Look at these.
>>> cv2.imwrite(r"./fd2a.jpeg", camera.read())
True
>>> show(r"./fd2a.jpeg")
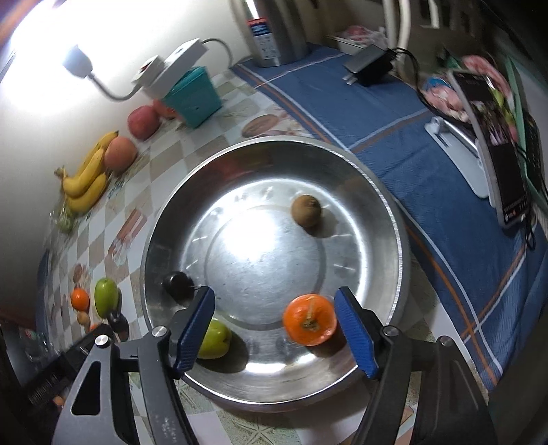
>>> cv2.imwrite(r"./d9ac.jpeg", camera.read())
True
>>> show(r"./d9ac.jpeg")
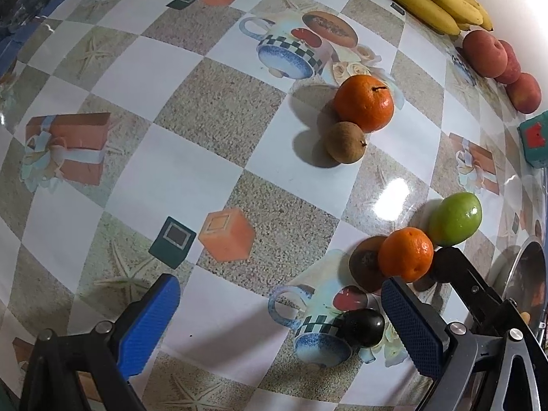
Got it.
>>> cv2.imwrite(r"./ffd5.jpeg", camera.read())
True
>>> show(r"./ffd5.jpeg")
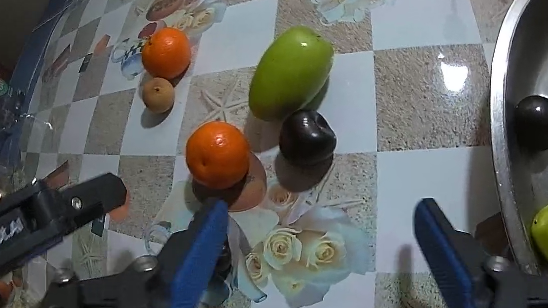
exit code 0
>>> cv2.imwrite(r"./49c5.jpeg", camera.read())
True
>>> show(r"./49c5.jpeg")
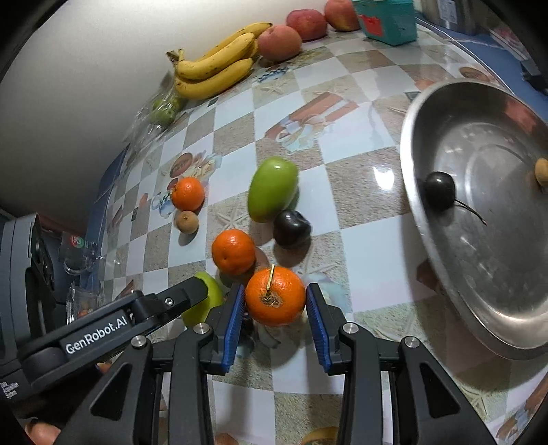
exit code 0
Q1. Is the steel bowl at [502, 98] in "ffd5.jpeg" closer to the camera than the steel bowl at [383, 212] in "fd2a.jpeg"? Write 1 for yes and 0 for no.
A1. 1

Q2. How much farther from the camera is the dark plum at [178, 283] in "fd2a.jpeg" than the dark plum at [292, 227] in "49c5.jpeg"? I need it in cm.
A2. 3

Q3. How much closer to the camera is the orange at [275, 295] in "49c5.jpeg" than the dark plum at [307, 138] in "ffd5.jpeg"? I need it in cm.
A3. 4

